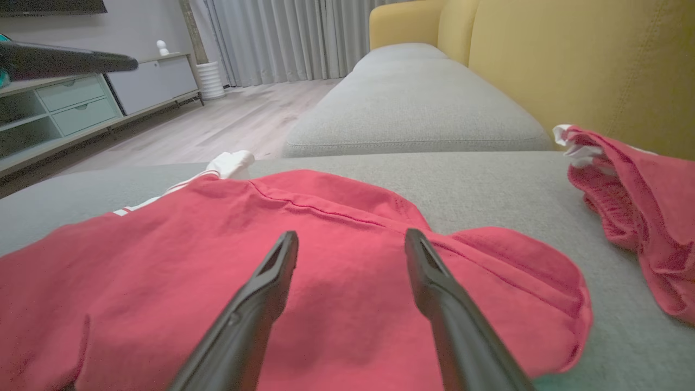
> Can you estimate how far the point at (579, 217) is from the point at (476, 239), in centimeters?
~11.2 centimeters
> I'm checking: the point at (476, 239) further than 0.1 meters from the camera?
yes
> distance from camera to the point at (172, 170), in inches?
~15.0 inches
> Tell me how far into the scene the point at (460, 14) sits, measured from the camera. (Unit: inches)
~54.0 inches
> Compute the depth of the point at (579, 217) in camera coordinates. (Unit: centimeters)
~20.5 centimeters
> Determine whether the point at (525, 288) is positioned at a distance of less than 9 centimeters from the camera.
no
